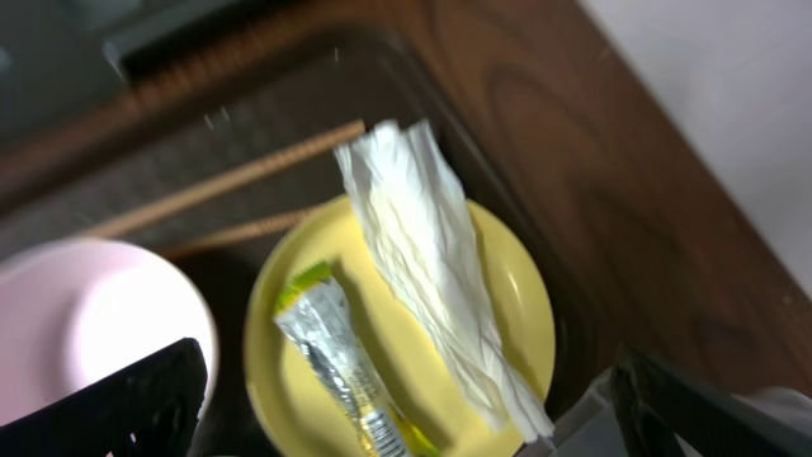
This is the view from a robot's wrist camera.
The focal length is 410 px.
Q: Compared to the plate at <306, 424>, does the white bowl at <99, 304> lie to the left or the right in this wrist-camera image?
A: Left.
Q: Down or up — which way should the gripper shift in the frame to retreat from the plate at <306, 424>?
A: Up.
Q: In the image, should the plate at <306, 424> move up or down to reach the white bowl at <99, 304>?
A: Up.
